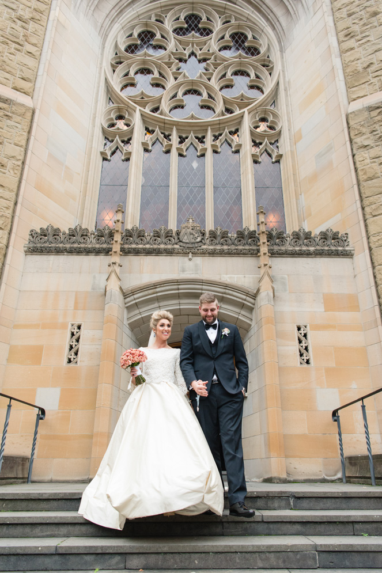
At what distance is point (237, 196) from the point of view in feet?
35.0

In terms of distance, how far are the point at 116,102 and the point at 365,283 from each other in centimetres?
850

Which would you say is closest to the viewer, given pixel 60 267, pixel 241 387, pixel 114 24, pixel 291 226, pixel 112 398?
pixel 241 387

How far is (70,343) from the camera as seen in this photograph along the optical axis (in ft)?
23.4

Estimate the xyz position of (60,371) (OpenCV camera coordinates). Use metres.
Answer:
(-2.14, 1.39, 6.92)

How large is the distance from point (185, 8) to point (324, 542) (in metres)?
14.8

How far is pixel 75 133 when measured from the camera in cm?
1008

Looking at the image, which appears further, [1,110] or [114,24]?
[114,24]

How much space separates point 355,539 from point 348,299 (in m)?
4.67

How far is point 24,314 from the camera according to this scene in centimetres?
727

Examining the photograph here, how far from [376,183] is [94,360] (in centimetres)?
602

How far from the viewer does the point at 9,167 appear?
26.0ft

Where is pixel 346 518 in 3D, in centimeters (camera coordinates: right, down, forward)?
(132, 197, 359)

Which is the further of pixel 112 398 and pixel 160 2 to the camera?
pixel 160 2

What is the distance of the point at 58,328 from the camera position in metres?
7.19

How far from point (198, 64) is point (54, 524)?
12.6 meters

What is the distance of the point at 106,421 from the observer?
6207 mm

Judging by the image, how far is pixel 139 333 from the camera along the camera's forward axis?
7.82 metres

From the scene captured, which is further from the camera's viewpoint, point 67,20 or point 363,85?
point 67,20

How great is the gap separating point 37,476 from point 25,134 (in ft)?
20.6

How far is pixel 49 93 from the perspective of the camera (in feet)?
31.0

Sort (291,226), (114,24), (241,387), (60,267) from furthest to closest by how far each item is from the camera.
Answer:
(114,24)
(291,226)
(60,267)
(241,387)

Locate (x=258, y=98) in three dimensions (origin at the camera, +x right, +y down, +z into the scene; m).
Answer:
(1.89, -5.27, 11.84)
